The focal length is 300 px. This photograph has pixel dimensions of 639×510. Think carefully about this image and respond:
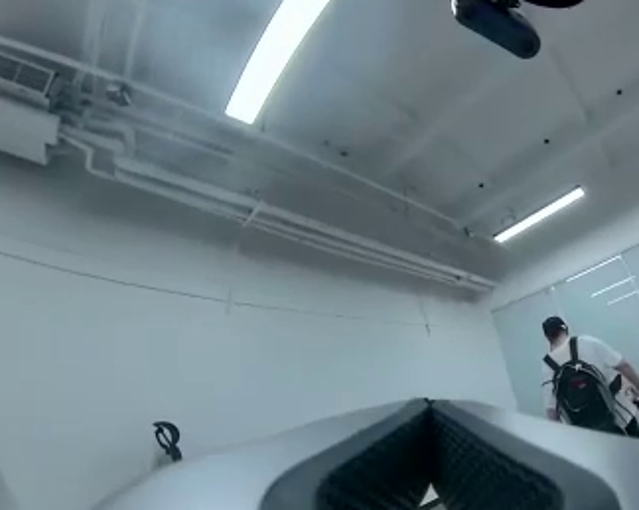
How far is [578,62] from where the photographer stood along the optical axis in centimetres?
192.7

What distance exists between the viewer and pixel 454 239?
13.806ft

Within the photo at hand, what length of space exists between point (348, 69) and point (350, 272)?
2.128 metres

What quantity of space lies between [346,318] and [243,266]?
1.153 m

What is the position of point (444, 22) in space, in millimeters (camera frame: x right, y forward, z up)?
(899, 1980, 2010)

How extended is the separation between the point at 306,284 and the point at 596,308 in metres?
3.839

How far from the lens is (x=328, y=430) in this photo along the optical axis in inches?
3.27

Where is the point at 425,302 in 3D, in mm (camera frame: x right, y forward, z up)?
(1400, 3806, -655)

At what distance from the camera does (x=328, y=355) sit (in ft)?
9.390

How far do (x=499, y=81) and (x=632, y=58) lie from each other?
1662 millimetres

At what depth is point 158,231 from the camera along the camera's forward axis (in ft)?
8.705

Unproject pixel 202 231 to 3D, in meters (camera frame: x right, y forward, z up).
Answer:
(-1.092, 2.858, 0.216)

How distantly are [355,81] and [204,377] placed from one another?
9.281ft

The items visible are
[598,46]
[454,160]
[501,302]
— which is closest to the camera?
[598,46]

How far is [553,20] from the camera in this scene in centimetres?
169.5

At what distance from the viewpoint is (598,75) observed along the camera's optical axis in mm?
1966

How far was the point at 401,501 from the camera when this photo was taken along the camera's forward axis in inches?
3.16

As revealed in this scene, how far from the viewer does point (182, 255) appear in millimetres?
2674

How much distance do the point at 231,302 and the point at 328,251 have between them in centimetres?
113.1

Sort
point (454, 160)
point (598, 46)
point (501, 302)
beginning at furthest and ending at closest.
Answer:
point (501, 302)
point (454, 160)
point (598, 46)

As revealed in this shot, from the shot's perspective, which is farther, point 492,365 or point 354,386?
point 492,365

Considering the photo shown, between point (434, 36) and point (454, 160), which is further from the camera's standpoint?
point (454, 160)
